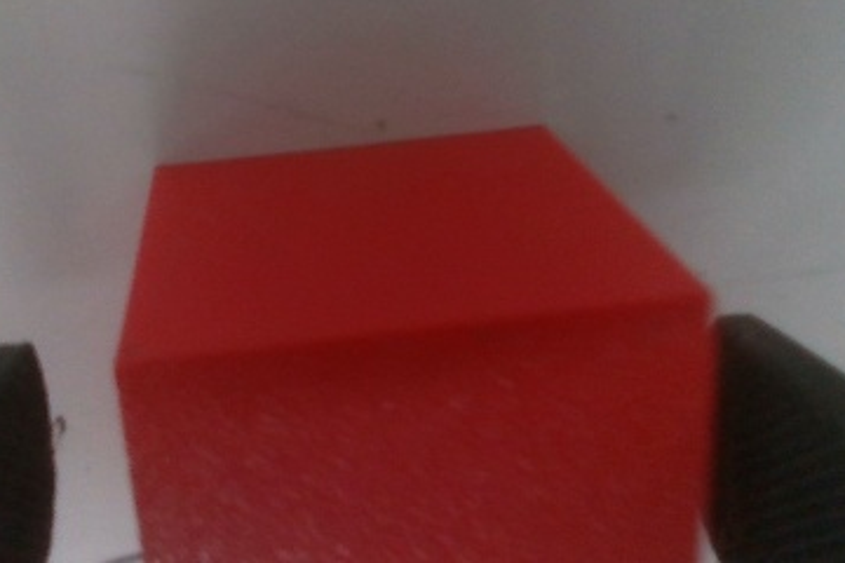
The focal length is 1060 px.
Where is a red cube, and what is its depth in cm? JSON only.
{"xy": [414, 362], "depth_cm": 8.9}
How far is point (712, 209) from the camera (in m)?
0.14
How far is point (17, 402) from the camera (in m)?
0.11
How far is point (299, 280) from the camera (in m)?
0.10
